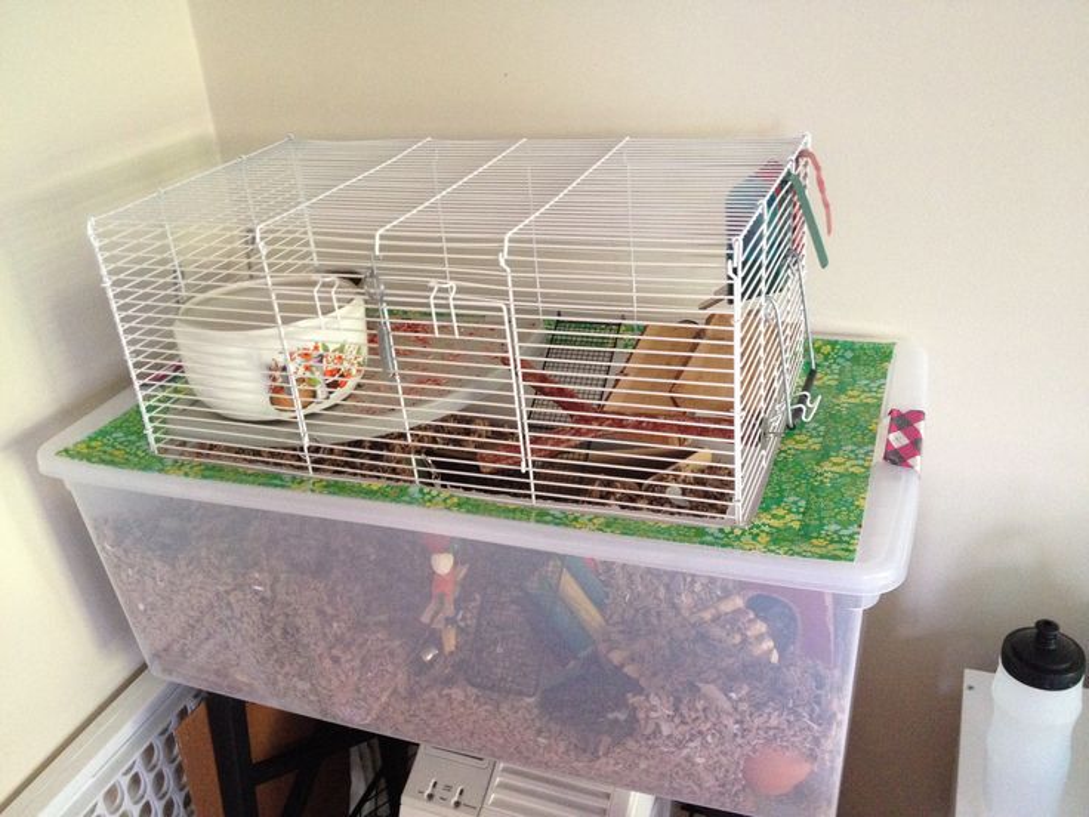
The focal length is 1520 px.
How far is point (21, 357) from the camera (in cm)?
163.1
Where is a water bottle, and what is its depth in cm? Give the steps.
Pixel: (1033, 721)
Endpoints: (1018, 816), (1048, 619)
Apparent size = sqrt((1048 - 1018)^2 + (816 - 619)^2) = 199 px
True size: about 20.2 cm
Distance from the camera = focal length * true size / apparent size = 1520 * 20.2 / 199 = 154.3 cm
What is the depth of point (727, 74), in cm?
162.6
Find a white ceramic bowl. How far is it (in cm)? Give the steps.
Pixel: (256, 345)
Endpoints: (181, 357), (366, 333)
Apparent size = sqrt((366 - 181)^2 + (357 - 333)^2) = 187 px
True size: about 18.7 cm
Distance from the camera = focal length * true size / apparent size = 1520 * 18.7 / 187 = 152.0 cm
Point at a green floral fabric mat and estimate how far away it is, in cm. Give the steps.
Pixel: (783, 517)
Endpoints: (61, 452), (866, 469)
Apparent size = sqrt((866 - 61)^2 + (469 - 452)^2) = 805 px
True size: about 78.1 cm
Distance from the camera = focal length * true size / apparent size = 1520 * 78.1 / 805 = 147.5 cm
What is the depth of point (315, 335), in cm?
150.5
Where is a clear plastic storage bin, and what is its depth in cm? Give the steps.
Pixel: (508, 622)
Endpoints: (105, 563), (851, 669)
Apparent size = sqrt((851 - 105)^2 + (669 - 563)^2) = 753 px
True size: about 74.2 cm
Distance from the camera = focal length * true size / apparent size = 1520 * 74.2 / 753 = 149.8 cm
